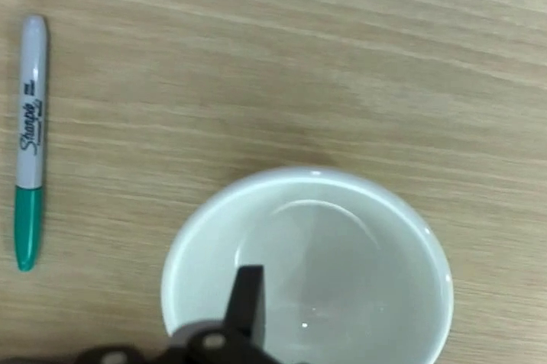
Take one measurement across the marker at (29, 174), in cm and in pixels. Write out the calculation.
Physical span ≈ 13.5 cm
Edges: (26, 270), (36, 15)
Span in the image = √((36 − 26)² + (270 − 15)²) = 255 px
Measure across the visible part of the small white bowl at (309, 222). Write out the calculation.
Physical span ≈ 13.1 cm
Edges: (184, 226), (450, 322)
Span in the image = √((450 − 184)² + (322 − 226)²) = 283 px
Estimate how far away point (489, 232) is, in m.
0.302
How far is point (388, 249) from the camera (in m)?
0.307
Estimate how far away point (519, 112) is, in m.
0.279
